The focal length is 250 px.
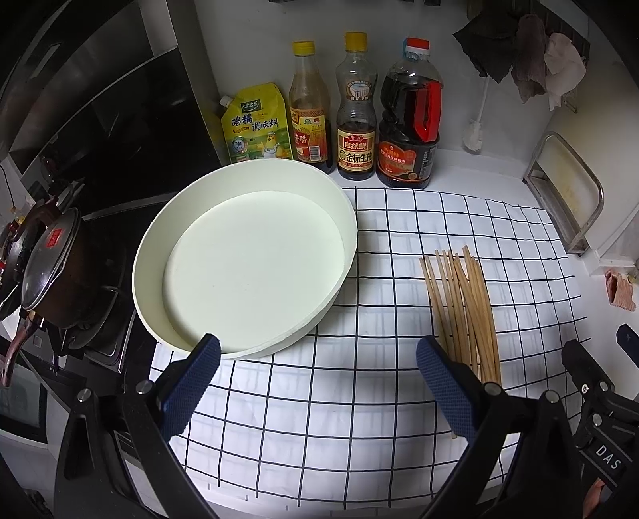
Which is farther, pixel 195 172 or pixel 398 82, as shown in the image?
pixel 195 172

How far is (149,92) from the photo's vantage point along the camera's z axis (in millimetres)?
249

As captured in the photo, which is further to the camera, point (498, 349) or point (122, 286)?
point (122, 286)

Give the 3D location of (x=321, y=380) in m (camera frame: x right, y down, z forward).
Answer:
(0.003, 0.122, 0.248)

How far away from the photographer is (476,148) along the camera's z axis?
1.221ft

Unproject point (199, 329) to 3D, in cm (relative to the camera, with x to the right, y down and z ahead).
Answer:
(-14.3, 7.4, 26.3)

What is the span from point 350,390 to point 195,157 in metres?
0.446

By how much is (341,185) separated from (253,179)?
153mm

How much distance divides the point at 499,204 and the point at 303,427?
0.464 meters

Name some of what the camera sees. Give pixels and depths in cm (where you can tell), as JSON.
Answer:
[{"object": "large red-capped dark sauce bottle", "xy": [411, 119], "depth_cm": 28.9}, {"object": "yellow seasoning pouch", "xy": [255, 123], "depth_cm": 38.3}, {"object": "dark lidded pot", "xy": [52, 267]}, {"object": "round cream basin", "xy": [243, 263], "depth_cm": 30.9}]

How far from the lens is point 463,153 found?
1.309 feet

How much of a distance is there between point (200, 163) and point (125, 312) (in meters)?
0.294

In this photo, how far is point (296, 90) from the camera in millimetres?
294

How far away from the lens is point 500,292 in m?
0.279

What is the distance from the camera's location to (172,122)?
0.307m

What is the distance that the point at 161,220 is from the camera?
1.004ft

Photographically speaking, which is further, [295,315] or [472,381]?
[295,315]

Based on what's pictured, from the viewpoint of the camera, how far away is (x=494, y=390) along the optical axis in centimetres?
6.0
